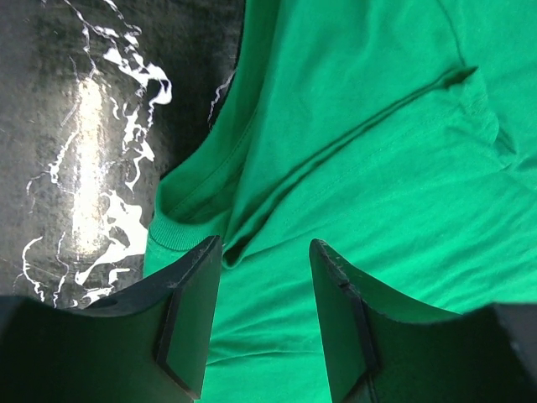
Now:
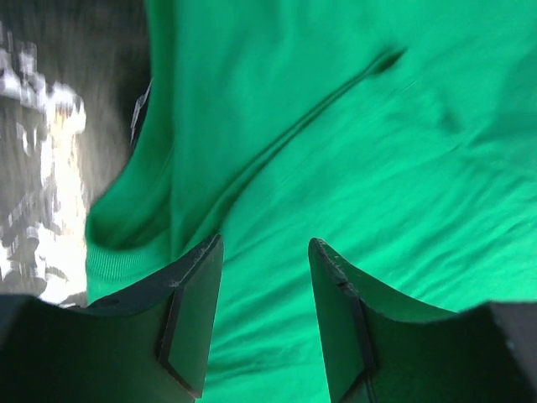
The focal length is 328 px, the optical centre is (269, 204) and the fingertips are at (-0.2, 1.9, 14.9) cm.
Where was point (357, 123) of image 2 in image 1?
[417, 132]
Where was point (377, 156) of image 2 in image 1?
[431, 166]
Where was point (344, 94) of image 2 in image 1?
[410, 102]
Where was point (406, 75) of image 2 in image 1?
[474, 92]
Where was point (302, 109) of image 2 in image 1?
[369, 112]
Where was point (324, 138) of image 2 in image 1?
[384, 142]
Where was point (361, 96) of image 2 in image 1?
[426, 106]
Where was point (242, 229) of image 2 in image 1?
[293, 218]
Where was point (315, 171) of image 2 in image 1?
[369, 173]
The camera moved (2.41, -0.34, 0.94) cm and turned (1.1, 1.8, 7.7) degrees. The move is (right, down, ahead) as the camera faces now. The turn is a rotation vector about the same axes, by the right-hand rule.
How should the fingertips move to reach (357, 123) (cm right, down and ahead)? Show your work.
Same point in image 1: (417, 132)
Lens distortion: small
Without the rotation = (417, 132) rotated by (-1.1, -1.8, -7.7) degrees = (394, 121)
Parallax in x = 394 - 357 = 37 px
Pixels from centre = 394 - 269 = 125 px
Depth = (focal length × move right - pixels from centre × move ahead) / parallax = (328 × 2.41 - 125 × 0.94) / 37 = (790.48 - 117.5) / 37 = 672.98 / 37 = 18.2 cm
Right of the camera = (x - centre x) × depth / focal length = (357 - 269) × 18.2 / 328 = 4.9 cm
Down from the camera = (y - centre y) × depth / focal length = (123 - 204) × 18.2 / 328 = -4.5 cm
Offset = (right, down, depth) - fingertips = (4.9, -4.5, 18.2) - (-0.2, 1.9, 14.9) = (5.1, -6.4, 3.3) cm
Would closing now pinch that exact spot? no
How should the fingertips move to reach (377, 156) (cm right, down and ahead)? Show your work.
Same point in image 1: (431, 166)
Lens distortion: small
Without the rotation = (431, 166) rotated by (-1.1, -1.8, -7.7) degrees = (412, 153)
Parallax in x = 412 - 377 = 35 px
Pixels from centre = 412 - 269 = 143 px
Depth = (focal length × move right - pixels from centre × move ahead) / parallax = (328 × 2.41 - 143 × 0.94) / 35 = (790.48 - 134.42) / 35 = 656.06 / 35 = 18.7 cm
Right of the camera = (x - centre x) × depth / focal length = (377 - 269) × 18.7 / 328 = 6.2 cm
Down from the camera = (y - centre y) × depth / focal length = (156 - 204) × 18.7 / 328 = -2.7 cm
Offset = (right, down, depth) - fingertips = (6.2, -2.7, 18.7) - (-0.2, 1.9, 14.9) = (6.4, -4.6, 3.8) cm
Would closing now pinch that exact spot? no
